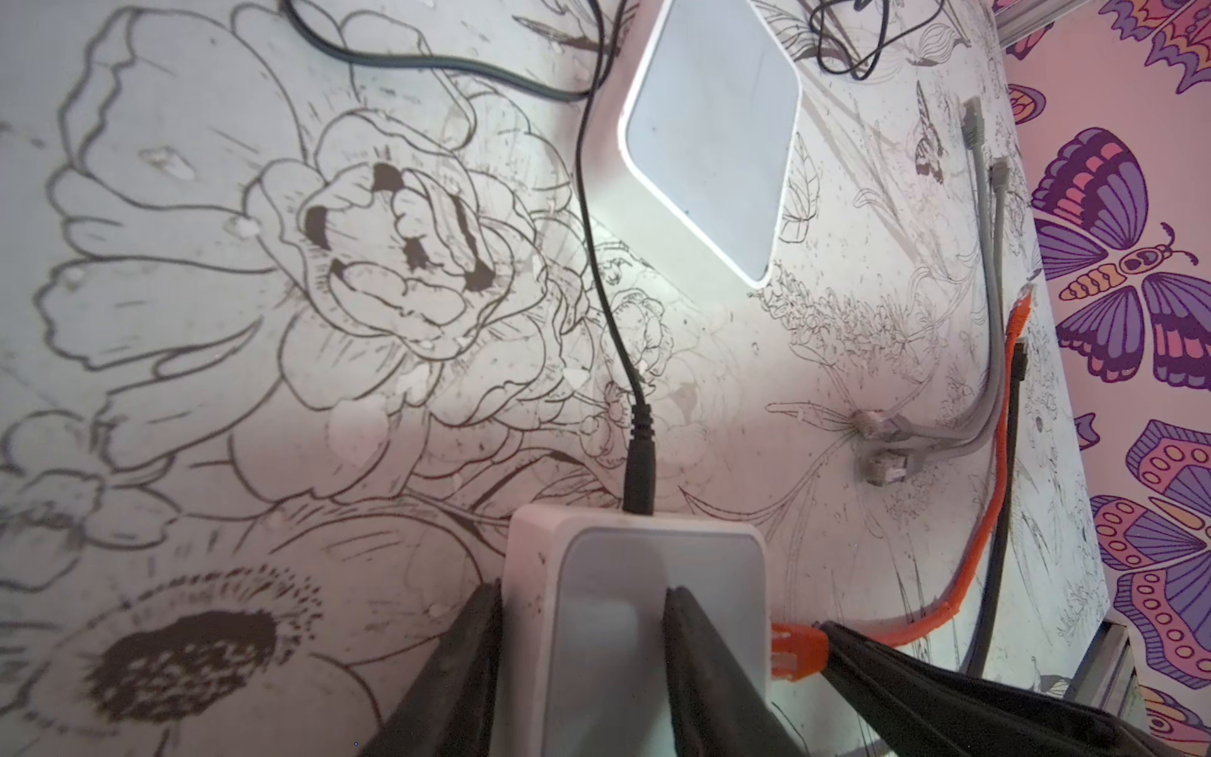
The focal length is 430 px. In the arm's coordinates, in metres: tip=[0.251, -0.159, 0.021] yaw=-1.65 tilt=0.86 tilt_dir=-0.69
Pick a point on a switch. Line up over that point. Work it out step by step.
Switch: pixel (629, 557)
Spot straight below the gripper: (577, 615)
Gap right in the image ≈ 0.006 m
Gap up in the image ≈ 0.013 m
Image right, in the arm's axes = (cos(yaw), sin(yaw)) = (cos(-1.65), sin(-1.65)) = (-0.079, -0.997)
Image up, in the arm's axes = (-sin(yaw), cos(yaw)) = (0.997, -0.079)
Move = gap right × image right + gap up × image up = 0.006 × (-0.079, -0.997) + 0.013 × (0.997, -0.079) = (0.012, -0.007) m
New position = tip + move = (0.251, -0.159) + (0.012, -0.007) = (0.263, -0.166) m
Length of the move = √(0.012² + (-0.007)²) = 0.014 m
Already lined up (within 0.02 m)? 0.014 < 0.02, so yes
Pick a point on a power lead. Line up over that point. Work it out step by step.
Power lead: pixel (639, 459)
Spot straight below the gripper: (577, 615)
Gap right in the image ≈ 0.023 m
Gap up in the image ≈ 0.032 m
Image right, in the arm's axes = (cos(yaw), sin(yaw)) = (cos(-1.65), sin(-1.65)) = (-0.079, -0.997)
Image up, in the arm's axes = (-sin(yaw), cos(yaw)) = (0.997, -0.079)
Move = gap right × image right + gap up × image up = 0.023 × (-0.079, -0.997) + 0.032 × (0.997, -0.079) = (0.030, -0.025) m
New position = tip + move = (0.251, -0.159) + (0.030, -0.025) = (0.281, -0.184) m
Length of the move = √(0.030² + (-0.025)²) = 0.039 m
Already lined up (within 0.02 m)? 0.039 ≥ 0.02, so no
